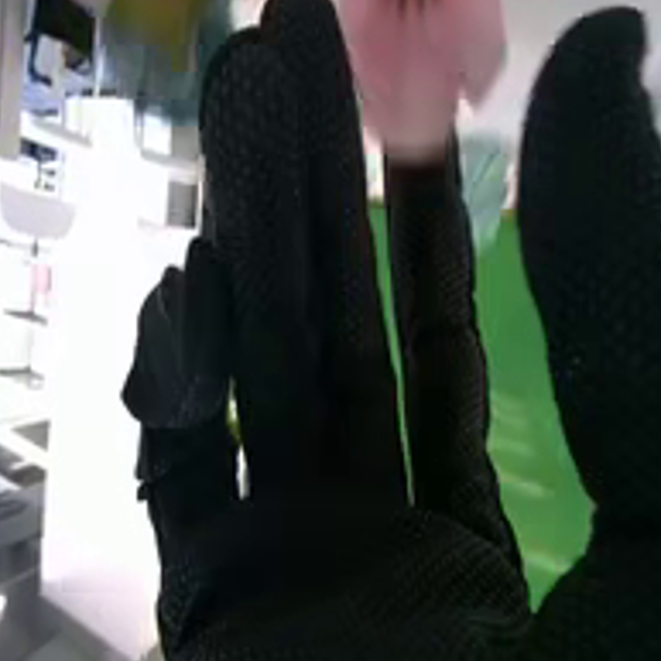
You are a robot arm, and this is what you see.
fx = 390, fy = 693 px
Give the depth of the surface at (118, 649) relative to the camera. A rough figure will do. Say it as you would aloud.
two hundred sixty-seven centimetres
If I'm looking through this camera, how far away is the surface at (107, 464)? A rough figure will do. Say it as you would aloud.
two hundred sixty-nine centimetres
I'd like the distance from the camera to the surface at (152, 172). A rough figure will do. Say it as you would aloud.
two hundred fifty-six centimetres
Estimate how far the surface at (118, 649) lies from the surface at (114, 378) in the physical scene. A rough figure will do. Say it as you would aloud.
one hundred four centimetres
Quick one: depth of the surface at (111, 457)? A rough figure will do. Say it as you would aloud.
two hundred sixty-eight centimetres
Say the depth of the surface at (114, 378). A rough figure will do. Say it as you would aloud.
two hundred sixty-six centimetres
